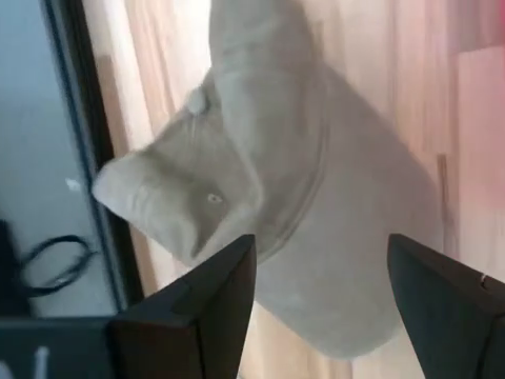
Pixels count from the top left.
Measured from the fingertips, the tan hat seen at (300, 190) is 7 centimetres away.
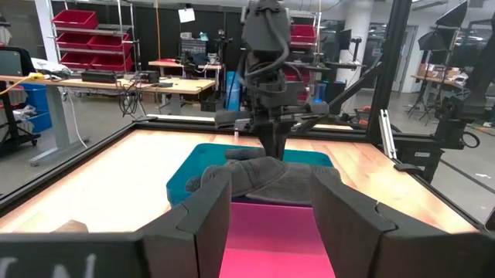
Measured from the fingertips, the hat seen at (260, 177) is 22 centimetres away.
